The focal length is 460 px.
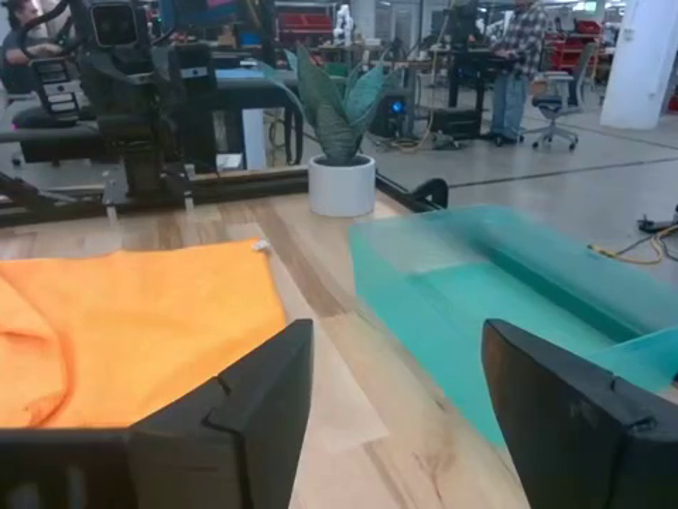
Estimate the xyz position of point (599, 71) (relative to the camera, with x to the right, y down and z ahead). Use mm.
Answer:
(3351, -2351, 5738)

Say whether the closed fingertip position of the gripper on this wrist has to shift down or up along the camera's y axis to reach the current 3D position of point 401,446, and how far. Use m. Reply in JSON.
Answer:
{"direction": "down", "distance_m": 0.105}

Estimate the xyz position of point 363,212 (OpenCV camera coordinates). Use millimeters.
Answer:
(37, -62, 680)

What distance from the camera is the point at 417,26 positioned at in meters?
4.482

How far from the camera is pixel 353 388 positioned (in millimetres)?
343

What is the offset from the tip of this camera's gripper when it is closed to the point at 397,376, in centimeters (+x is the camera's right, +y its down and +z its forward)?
(3.1, 7.6, 24.6)

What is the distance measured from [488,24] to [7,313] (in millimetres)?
4827

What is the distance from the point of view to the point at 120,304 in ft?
1.462

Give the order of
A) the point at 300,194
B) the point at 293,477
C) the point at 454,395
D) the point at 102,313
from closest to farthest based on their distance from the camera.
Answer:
1. the point at 293,477
2. the point at 454,395
3. the point at 102,313
4. the point at 300,194

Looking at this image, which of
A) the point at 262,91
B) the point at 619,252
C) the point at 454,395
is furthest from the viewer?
the point at 619,252

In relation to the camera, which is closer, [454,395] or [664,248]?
[454,395]

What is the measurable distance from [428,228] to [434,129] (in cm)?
457.4

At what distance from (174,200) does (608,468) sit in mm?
712

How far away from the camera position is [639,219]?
10.040 feet

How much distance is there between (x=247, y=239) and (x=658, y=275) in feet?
8.430

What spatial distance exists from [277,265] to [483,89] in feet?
15.547

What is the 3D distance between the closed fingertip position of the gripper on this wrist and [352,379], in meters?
0.255

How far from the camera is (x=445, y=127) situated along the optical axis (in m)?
4.821

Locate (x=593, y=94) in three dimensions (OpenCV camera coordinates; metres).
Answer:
(3.496, -2.197, 6.126)

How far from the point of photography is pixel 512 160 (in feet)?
14.566

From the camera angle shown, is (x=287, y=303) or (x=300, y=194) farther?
(x=300, y=194)

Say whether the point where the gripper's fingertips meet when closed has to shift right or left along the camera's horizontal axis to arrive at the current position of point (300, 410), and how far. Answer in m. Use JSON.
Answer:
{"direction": "left", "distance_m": 0.022}

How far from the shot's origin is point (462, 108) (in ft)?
15.902

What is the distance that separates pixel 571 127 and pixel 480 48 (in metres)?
1.949

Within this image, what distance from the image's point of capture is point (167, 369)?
0.360 meters

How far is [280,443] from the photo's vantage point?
7.8 cm

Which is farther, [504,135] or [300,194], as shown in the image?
[504,135]
